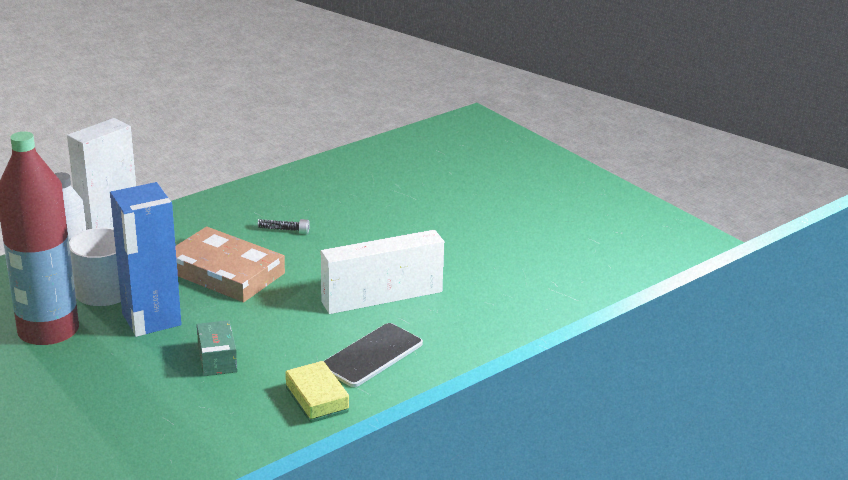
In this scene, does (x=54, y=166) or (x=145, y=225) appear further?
(x=54, y=166)

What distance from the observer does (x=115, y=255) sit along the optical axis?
1.98 meters

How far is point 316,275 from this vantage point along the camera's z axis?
2.10 meters

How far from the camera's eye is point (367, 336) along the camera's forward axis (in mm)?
1948

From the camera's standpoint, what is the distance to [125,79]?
4337mm

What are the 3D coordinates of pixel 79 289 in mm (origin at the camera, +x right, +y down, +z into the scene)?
(-516, 74, 2008)

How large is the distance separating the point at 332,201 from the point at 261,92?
2.04 meters

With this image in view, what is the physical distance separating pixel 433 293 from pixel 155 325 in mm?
424

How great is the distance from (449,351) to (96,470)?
1.735 ft

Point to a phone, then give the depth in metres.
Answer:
[372,354], 1.910 metres

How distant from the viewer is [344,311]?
201.7 centimetres

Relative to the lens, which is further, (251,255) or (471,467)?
(251,255)

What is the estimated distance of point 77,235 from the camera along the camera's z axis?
6.635 ft

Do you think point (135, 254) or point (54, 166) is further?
point (54, 166)

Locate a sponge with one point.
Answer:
(317,391)

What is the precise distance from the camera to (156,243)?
1.89m

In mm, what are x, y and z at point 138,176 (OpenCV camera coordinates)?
(-803, -179, 3767)

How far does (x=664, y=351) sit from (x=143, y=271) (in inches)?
29.64

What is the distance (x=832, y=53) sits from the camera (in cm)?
381.6
